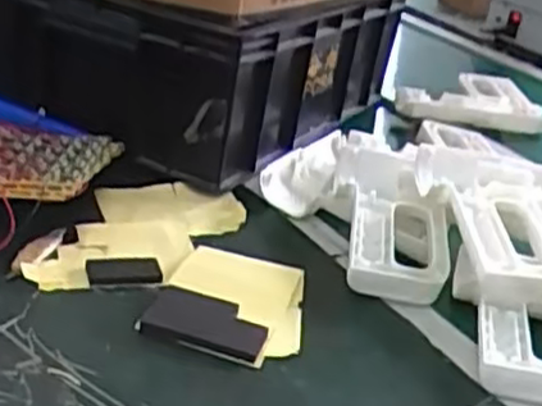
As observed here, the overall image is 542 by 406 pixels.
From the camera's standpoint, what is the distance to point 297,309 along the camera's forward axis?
0.699m

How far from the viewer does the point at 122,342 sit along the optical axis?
0.626 metres

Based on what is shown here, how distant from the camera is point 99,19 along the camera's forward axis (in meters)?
0.893

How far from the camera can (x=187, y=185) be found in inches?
34.78

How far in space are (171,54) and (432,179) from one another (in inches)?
11.29

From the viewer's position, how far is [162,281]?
2.316ft

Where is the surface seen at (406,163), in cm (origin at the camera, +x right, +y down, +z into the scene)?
(13.6, -4.0, 85.3)

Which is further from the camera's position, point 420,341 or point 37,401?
point 420,341

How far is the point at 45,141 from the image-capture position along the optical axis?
86.2cm

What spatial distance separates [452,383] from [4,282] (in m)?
0.359

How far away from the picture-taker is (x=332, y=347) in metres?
0.675

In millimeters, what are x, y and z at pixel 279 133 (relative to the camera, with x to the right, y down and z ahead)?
(12, -90, 1095)

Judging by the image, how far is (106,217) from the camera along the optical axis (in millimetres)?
797

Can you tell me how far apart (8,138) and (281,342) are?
0.396 metres

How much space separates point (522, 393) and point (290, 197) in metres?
0.348

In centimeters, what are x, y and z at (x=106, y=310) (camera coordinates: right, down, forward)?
(-13.0, 8.5, 66.1)

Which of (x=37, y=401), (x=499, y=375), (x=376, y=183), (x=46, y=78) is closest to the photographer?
(x=37, y=401)

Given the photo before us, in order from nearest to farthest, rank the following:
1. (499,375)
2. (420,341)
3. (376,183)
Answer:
(499,375) < (420,341) < (376,183)

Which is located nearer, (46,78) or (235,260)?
(235,260)

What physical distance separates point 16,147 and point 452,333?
459 millimetres

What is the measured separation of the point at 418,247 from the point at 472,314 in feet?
0.354

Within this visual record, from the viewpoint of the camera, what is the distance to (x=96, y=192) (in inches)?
33.23
